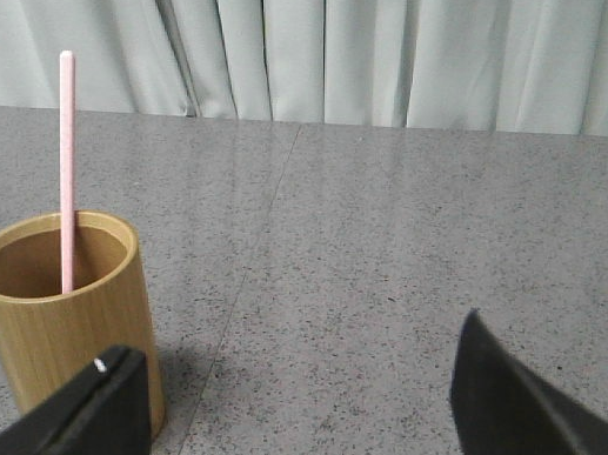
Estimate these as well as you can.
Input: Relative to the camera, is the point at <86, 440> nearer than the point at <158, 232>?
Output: Yes.
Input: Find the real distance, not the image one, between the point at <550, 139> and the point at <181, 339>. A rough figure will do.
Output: Roughly 54 cm.
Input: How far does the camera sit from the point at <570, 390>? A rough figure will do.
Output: Roughly 39 cm.
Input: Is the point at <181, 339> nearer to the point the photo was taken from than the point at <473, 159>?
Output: Yes.
